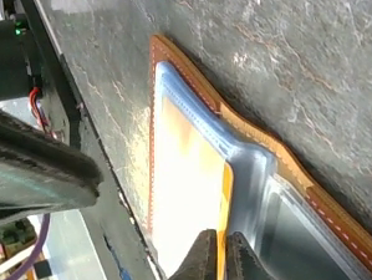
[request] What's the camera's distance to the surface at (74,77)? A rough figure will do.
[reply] 35 centimeters
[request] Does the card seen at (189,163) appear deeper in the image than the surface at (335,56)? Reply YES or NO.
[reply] YES
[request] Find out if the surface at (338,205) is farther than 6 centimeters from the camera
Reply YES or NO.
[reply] YES
